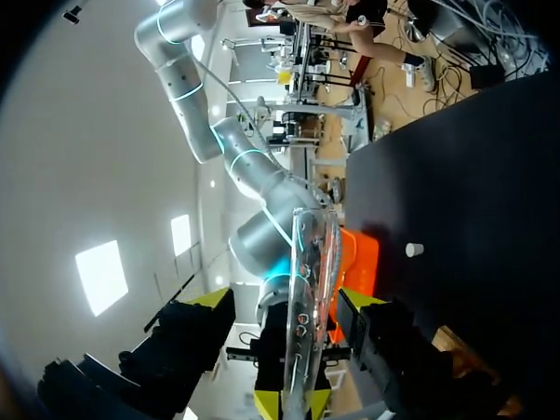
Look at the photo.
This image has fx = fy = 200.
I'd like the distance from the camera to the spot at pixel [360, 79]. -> 1.91 metres.
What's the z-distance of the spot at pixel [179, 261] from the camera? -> 2.84 metres.
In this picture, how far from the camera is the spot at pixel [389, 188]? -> 0.37 metres.
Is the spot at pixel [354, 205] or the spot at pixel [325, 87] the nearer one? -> The spot at pixel [354, 205].
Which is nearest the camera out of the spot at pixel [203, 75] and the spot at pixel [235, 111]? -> The spot at pixel [203, 75].
